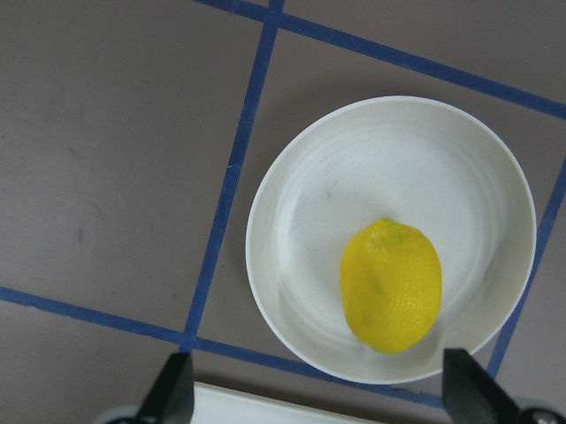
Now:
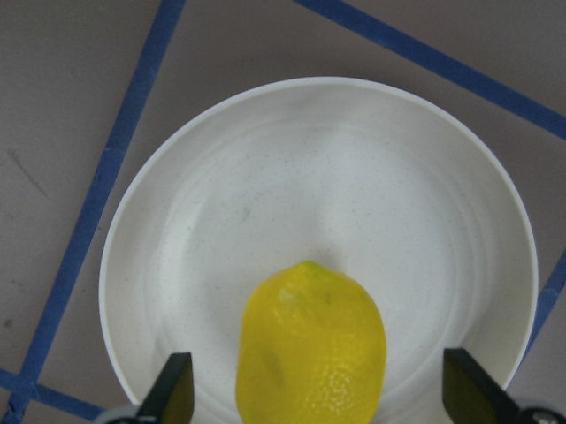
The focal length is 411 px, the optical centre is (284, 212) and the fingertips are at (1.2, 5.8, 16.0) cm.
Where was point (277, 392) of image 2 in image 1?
[379, 298]
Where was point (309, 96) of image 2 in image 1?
[365, 112]
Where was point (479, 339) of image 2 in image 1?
[501, 260]
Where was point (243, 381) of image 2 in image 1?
[354, 297]
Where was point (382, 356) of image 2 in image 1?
[439, 271]
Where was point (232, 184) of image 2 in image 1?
[316, 177]
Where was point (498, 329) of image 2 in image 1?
[513, 250]
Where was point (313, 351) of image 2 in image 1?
[398, 270]
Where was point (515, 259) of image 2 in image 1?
[518, 201]
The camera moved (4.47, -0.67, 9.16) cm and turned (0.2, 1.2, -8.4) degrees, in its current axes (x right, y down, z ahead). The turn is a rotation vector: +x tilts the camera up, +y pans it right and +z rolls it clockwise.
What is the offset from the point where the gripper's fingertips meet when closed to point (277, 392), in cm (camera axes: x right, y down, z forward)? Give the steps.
In image 1: (379, 298)
Lens distortion: small
Without the rotation = (379, 298) rotated by (-0.2, -1.2, 8.4) degrees = (356, 311)
Parallax in y = 311 - 392 = -81 px
Pixels from centre = 311 - 212 = 99 px
Depth = (focal length * move down - pixels from centre * move ahead) / parallax = (411 * (-0.67) - 99 * 9.16) / (-81) = (-275.37 - 906.84) / (-81) = -1182.21 / (-81) = 14.6 cm
Right of the camera = (x - centre x) * depth / focal length = (277 - 284) * 14.6 / 411 = -0.2 cm
Down from the camera = (y - centre y) * depth / focal length = (392 - 212) * 14.6 / 411 = 6.4 cm
From the fingertips = (right, down, depth) - fingertips = (-0.2, 6.4, 14.6) - (1.2, 5.8, 16.0) = (-1.4, 0.6, -1.4) cm
Between the fingers? yes
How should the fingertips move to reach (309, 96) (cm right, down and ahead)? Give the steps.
In image 1: (365, 112)
Lens distortion: small
Without the rotation = (365, 112) rotated by (-0.2, -1.2, 8.4) degrees = (370, 126)
Parallax in x = 370 - 309 = 61 px
Pixels from centre = 370 - 284 = 86 px
Depth = (focal length * move right - pixels from centre * move ahead) / parallax = (411 * 4.47 - 86 * 9.16) / 61 = (1837.17 - 787.76) / 61 = 1049.41 / 61 = 17.2 cm
Right of the camera = (x - centre x) * depth / focal length = (309 - 284) * 17.2 / 411 = 1.0 cm
Down from the camera = (y - centre y) * depth / focal length = (96 - 212) * 17.2 / 411 = -4.9 cm
From the fingertips = (right, down, depth) - fingertips = (1.0, -4.9, 17.2) - (1.2, 5.8, 16.0) = (-0.2, -10.7, 1.2) cm
Between the fingers? no
